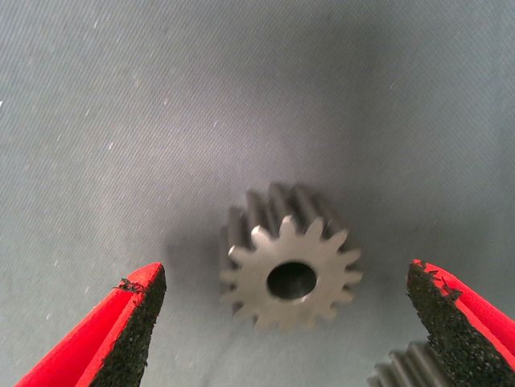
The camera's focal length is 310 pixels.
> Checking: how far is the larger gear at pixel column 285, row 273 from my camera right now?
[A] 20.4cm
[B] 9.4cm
B
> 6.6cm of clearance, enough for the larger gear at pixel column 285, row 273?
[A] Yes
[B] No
A
